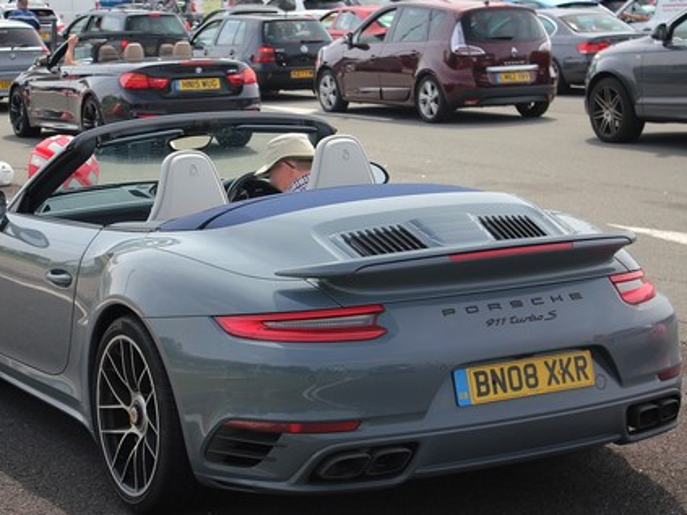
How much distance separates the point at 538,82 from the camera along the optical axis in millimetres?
20737

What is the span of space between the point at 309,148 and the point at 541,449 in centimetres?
203

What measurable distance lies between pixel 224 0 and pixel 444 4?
3816 cm

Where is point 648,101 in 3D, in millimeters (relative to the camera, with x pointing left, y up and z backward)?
(-3406, 1740, -16978)

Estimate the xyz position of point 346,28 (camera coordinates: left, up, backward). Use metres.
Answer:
(-0.07, 4.66, -30.77)

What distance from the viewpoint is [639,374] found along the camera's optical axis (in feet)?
15.8

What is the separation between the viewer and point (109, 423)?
5.18m

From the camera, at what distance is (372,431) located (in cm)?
439

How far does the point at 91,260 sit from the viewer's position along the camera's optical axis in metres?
5.34

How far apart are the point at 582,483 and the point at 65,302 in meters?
1.94

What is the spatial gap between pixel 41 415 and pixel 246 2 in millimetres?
41999

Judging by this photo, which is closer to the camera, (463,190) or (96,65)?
(463,190)

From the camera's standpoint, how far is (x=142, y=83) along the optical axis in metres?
17.0

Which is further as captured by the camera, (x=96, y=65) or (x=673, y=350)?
(x=96, y=65)

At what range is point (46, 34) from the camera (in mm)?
39988

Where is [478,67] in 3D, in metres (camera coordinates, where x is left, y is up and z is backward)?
(-1.80, 2.54, -20.29)

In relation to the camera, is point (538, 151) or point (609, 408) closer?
point (609, 408)

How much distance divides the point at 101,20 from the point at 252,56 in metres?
2.72

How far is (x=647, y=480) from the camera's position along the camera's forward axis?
17.3ft

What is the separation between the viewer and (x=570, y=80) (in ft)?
82.6

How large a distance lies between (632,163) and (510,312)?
11.3 m
